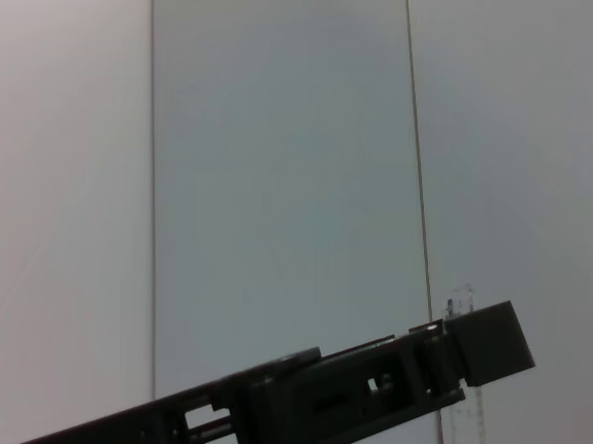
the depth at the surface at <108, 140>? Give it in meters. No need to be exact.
roughly 0.79 m

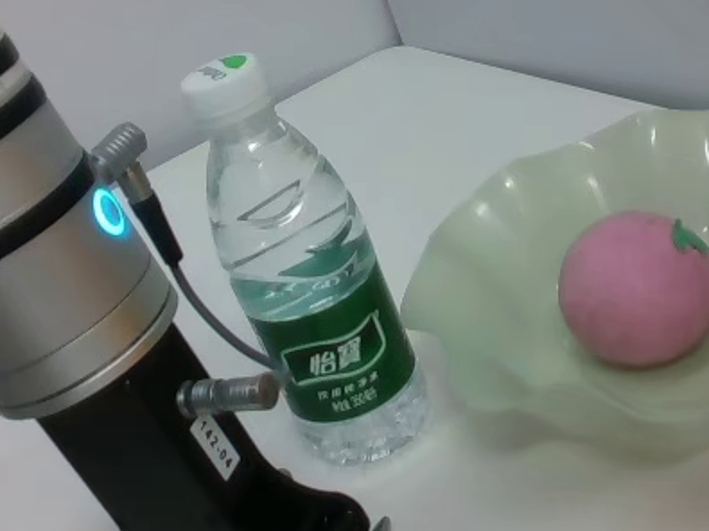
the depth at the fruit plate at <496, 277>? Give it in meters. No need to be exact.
roughly 0.49 m

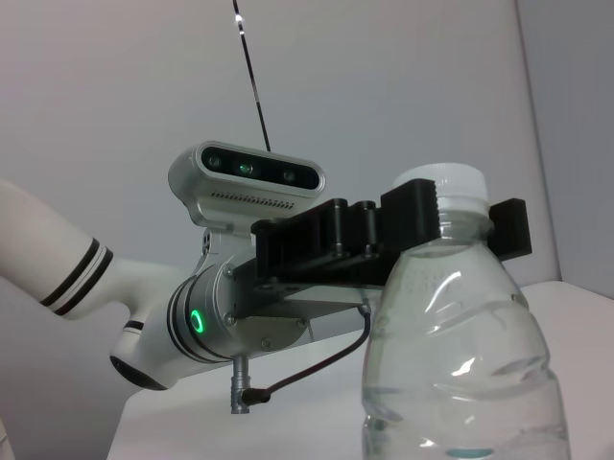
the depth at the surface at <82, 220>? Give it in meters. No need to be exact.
roughly 0.71 m

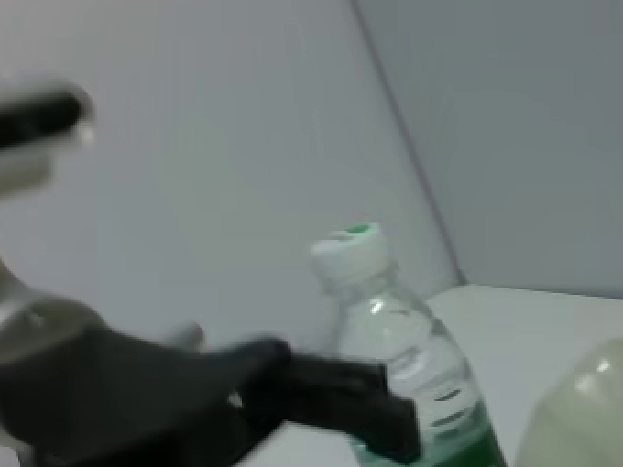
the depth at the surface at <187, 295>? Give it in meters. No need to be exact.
roughly 0.89 m

